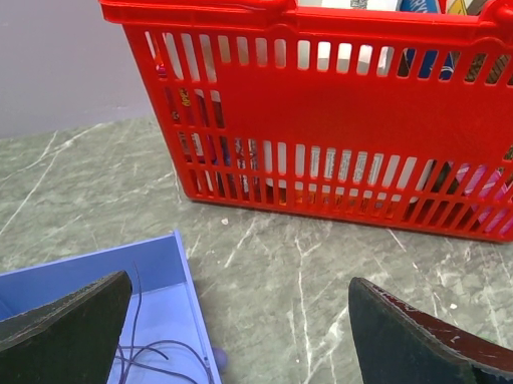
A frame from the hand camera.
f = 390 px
Q1. Current distance from fingertips to the blue tray at (83, 266)?
A1. roughly 242 millimetres

